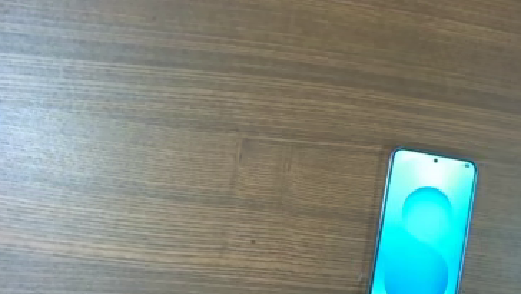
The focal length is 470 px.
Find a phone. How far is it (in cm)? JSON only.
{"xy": [431, 184], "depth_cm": 35.6}
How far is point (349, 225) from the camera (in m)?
0.354
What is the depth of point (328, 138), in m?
0.352
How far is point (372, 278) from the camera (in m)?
0.351
